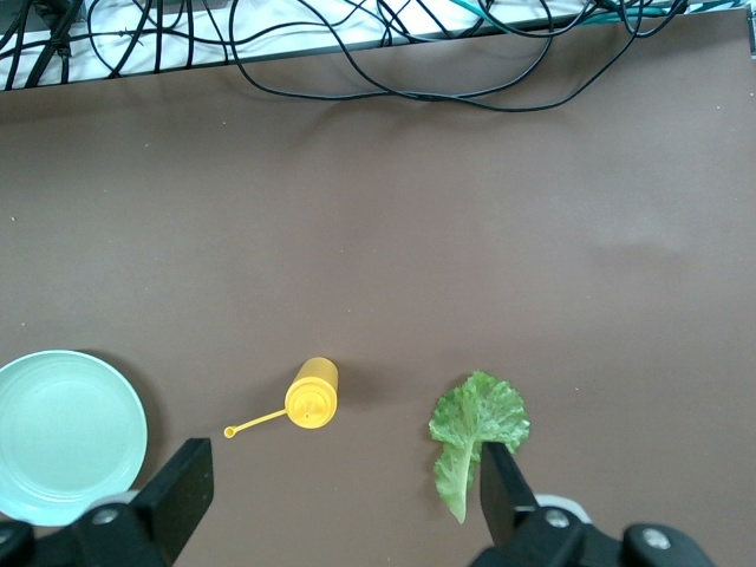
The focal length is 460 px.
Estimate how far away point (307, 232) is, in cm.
56.2
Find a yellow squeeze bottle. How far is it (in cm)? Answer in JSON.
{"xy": [311, 402], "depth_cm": 40.9}
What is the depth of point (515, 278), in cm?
57.8
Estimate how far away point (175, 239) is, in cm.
55.2
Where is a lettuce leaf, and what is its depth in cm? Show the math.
Position in the image: (484, 410)
Edges: (436, 481), (509, 384)
Apparent span = sqrt((509 - 436)**2 + (481 - 384)**2) = 121 px
Physical span ~ 14.7 cm
Depth = focal length * physical span / apparent span = 460 * 14.7 / 121 = 55.9 cm
